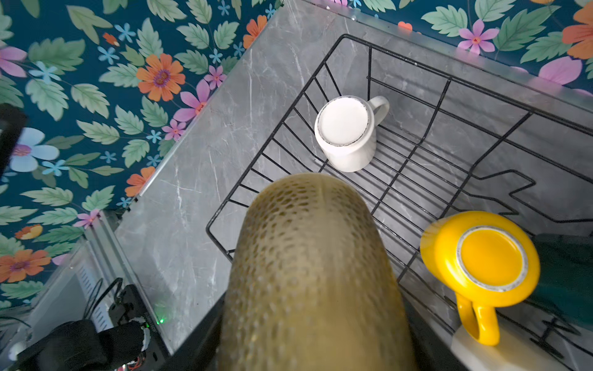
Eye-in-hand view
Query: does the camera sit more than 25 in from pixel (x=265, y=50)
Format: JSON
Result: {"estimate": false}
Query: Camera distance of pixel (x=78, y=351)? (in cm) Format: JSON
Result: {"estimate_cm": 30.7}
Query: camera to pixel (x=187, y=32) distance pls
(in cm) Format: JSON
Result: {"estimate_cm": 45.8}
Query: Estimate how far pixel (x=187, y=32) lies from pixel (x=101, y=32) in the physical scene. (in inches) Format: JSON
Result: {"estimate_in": 5.9}
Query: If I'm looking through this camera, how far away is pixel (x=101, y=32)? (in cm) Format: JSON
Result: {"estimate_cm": 36.8}
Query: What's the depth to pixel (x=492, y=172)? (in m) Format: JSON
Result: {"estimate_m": 0.303}
